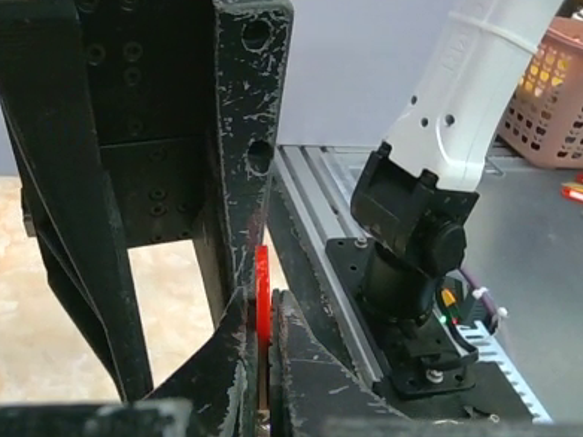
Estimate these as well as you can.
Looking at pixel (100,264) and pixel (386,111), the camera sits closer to pixel (100,264).
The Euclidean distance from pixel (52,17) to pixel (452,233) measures 0.355 m.
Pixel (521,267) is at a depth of 0.622 m.
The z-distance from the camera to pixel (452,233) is 0.434 m.
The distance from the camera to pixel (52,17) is 0.129 m.
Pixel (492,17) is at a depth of 0.382 m.
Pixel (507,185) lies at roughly 0.771 m from the camera.
